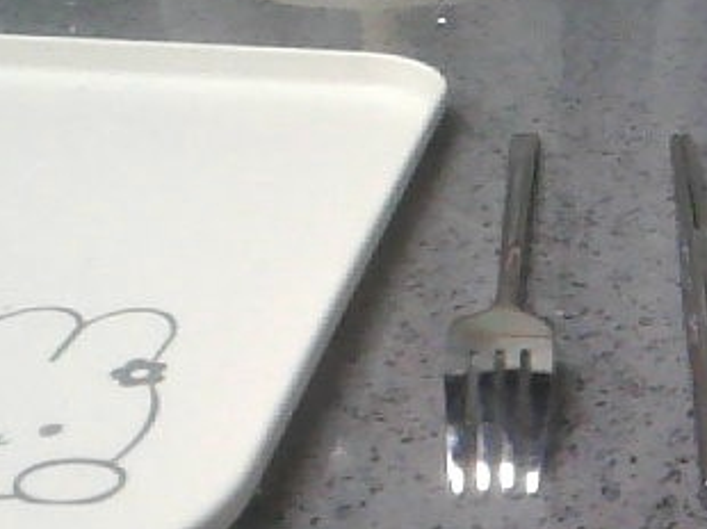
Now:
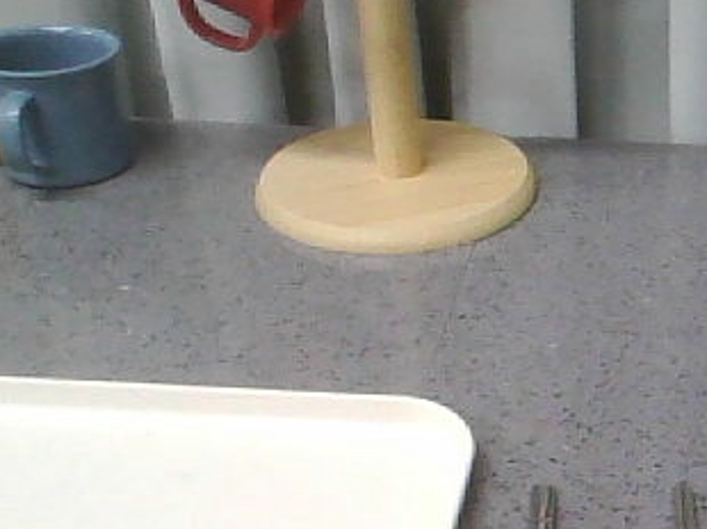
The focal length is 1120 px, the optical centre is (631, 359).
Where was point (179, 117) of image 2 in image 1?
out of view
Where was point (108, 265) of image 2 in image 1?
out of view
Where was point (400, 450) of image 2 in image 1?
[365, 106]
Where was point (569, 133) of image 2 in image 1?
out of view
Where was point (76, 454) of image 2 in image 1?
[1, 102]
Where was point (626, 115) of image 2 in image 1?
out of view
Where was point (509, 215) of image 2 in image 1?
out of view
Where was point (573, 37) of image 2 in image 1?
out of view
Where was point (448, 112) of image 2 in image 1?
out of view
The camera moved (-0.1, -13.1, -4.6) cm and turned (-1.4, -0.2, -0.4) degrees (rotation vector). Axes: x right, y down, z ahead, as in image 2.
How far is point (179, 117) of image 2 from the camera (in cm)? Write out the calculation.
Match in image 1: out of view, so can't triangulate
Depth by eye ~ 68.6 cm
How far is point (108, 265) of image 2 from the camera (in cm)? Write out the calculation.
Match in image 1: out of view, so can't triangulate
Depth by eye ~ 53.8 cm
